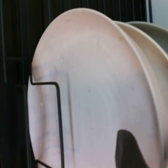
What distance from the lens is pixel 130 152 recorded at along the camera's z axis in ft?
0.29

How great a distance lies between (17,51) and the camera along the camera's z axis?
0.843 feet

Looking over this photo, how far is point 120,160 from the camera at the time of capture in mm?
84

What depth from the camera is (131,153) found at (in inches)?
3.48

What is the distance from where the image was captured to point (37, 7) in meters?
0.28
